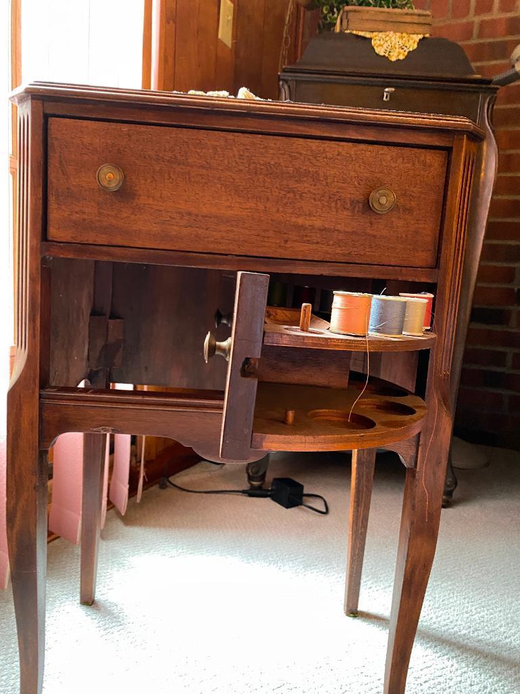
### Find the depth of the black power cord.
(A) 1.65 meters
(B) 0.85 meters
A

### Find the depth of the lower round wooden tray.
(A) 1.05 meters
(B) 1.68 meters
(C) 0.41 meters
(D) 0.66 meters
A

### Find the depth of the spot at pixel x=493, y=335.
(A) 1.11 meters
(B) 0.60 meters
(C) 2.04 meters
(D) 3.75 meters
C

